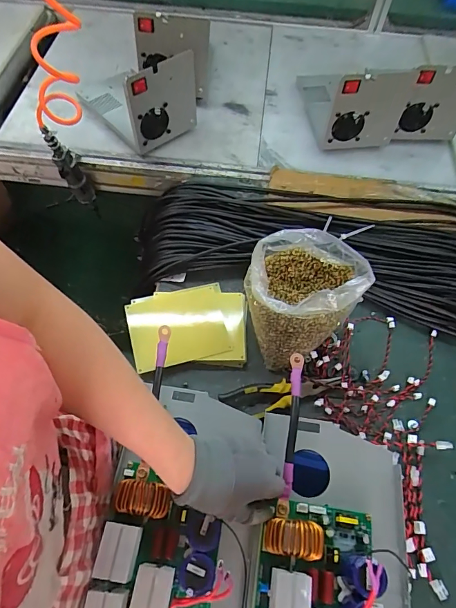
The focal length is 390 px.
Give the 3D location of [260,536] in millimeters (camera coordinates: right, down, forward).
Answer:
(36, 256, 431)

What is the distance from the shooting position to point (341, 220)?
0.764m

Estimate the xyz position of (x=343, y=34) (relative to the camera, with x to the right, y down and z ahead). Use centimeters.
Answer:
(34.2, -80.0, 116.6)

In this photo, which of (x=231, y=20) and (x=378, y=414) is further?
(x=231, y=20)

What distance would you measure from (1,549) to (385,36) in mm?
1445

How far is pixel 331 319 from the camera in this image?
0.573 m

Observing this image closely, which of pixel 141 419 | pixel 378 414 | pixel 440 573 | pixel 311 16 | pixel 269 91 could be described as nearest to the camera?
pixel 141 419

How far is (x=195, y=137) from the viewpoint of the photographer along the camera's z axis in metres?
0.881

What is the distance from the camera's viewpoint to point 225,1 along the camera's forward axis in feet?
3.896

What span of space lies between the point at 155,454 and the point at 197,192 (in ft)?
1.875

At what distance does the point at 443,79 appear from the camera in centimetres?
79.0

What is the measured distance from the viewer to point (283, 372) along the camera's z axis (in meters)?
0.628

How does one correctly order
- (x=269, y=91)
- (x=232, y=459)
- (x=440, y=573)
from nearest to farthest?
(x=232, y=459), (x=440, y=573), (x=269, y=91)

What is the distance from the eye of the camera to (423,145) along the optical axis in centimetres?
89.9

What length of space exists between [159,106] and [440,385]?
2.370ft

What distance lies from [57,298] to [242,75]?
893mm

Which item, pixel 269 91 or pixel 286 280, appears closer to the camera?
pixel 286 280

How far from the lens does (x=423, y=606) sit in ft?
1.581

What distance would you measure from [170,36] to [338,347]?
27.35 inches

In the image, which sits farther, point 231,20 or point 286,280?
point 231,20

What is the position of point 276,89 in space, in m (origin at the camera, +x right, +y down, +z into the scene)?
(0.119, -0.531, 0.970)

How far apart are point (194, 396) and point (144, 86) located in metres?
0.571

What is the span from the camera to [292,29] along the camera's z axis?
113.7cm
